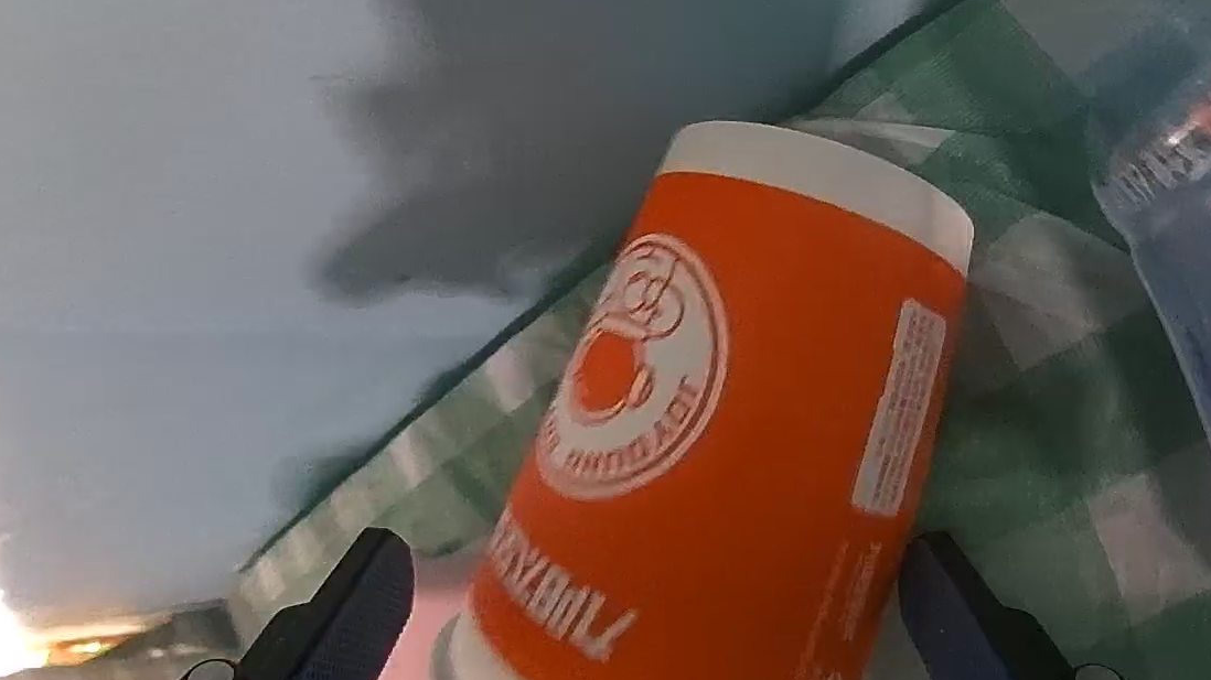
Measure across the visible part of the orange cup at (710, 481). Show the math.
Real size ≈ 6.1 cm
Edges: (547, 412), (898, 561)
Size in pixels = √((898 - 547)² + (561 - 412)²) = 381 px
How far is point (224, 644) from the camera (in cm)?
49.5
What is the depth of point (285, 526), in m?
0.343
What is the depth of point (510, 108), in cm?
13.2
